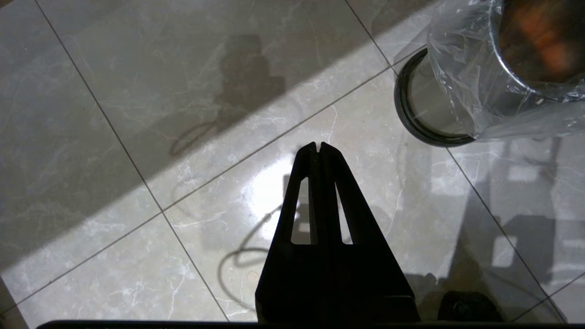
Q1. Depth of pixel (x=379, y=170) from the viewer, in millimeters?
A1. Around 677mm

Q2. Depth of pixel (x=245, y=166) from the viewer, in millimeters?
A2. Around 678mm

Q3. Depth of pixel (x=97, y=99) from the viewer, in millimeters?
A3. Around 690mm

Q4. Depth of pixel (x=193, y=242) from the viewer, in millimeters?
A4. Around 667mm

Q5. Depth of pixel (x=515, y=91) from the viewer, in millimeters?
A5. Around 369mm

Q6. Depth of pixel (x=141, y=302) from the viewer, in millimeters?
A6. Around 665mm

